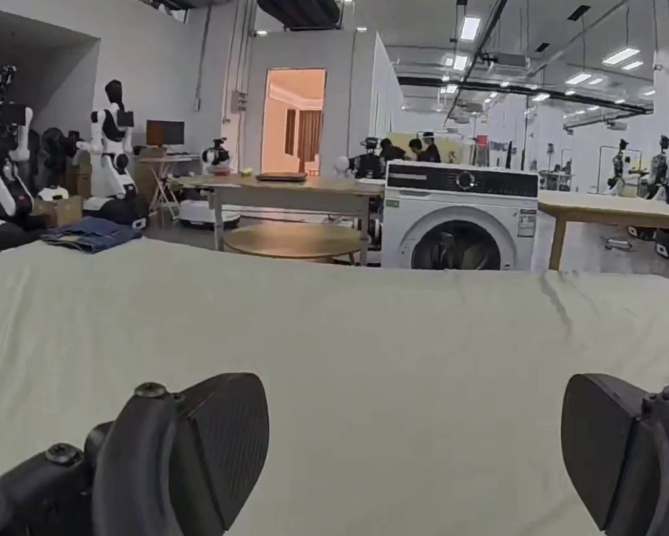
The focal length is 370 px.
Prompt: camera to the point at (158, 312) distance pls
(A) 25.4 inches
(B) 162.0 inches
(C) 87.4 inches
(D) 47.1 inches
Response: (A) 25.4 inches

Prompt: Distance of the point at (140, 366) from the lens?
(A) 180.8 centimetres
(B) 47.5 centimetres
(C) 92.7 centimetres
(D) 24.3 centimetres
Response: (B) 47.5 centimetres

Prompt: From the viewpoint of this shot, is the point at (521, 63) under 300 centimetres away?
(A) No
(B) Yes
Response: (A) No

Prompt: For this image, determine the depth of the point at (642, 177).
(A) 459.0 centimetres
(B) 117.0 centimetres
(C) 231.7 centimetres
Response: (A) 459.0 centimetres

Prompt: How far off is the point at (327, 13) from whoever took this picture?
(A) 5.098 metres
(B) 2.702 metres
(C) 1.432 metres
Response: (A) 5.098 metres

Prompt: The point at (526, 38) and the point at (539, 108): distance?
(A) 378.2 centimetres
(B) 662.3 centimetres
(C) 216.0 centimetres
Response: (C) 216.0 centimetres

